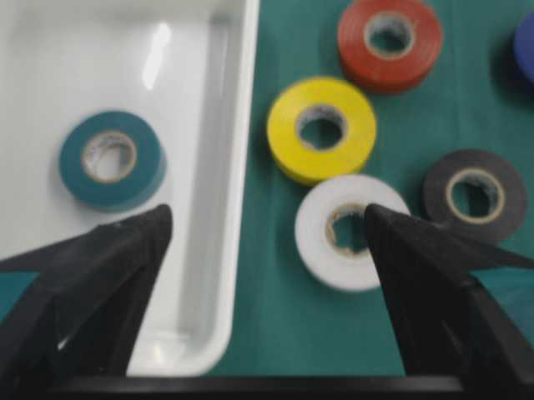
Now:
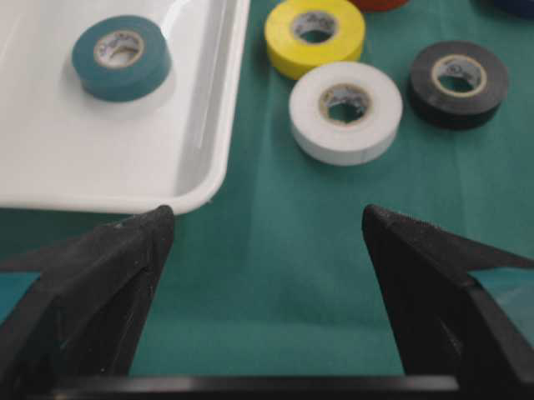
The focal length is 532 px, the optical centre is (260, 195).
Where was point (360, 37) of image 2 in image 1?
[370, 142]
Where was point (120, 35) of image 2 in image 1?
[110, 137]
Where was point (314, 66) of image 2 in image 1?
[321, 179]
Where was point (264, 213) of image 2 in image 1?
[270, 348]
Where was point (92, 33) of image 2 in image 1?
[79, 134]
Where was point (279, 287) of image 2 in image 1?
out of view
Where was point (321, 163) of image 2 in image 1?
[327, 289]
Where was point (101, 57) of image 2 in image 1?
[90, 165]
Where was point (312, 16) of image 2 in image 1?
[318, 112]
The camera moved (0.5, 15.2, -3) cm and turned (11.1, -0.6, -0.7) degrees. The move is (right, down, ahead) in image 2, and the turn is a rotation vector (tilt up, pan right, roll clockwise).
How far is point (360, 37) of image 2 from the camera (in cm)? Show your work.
Same point in image 1: (370, 142)
Lens distortion: small
Without the rotation = (370, 142) rotated by (-11.1, 0.6, 0.7) degrees = (376, 247)
Parallax in y = 247 - 37 = 210 px
Pixels from centre = 247 - 195 = 52 px
Depth = (focal length * move down - pixels from centre * move ahead) / parallax = (532 * 15.2 - 52 * (-3)) / 210 = (8086.4 - (-156)) / 210 = 8242.4 / 210 = 39.2 cm
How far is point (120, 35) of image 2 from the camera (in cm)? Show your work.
Same point in image 1: (110, 137)
Lens distortion: small
Without the rotation = (110, 137) rotated by (-11.1, 0.6, 0.7) degrees = (116, 239)
Parallax in y = 239 - 35 = 204 px
Pixels from centre = 239 - 195 = 44 px
Depth = (focal length * move down - pixels from centre * move ahead) / parallax = (532 * 15.2 - 44 * (-3)) / 204 = (8086.4 - (-132)) / 204 = 8218.4 / 204 = 40.3 cm
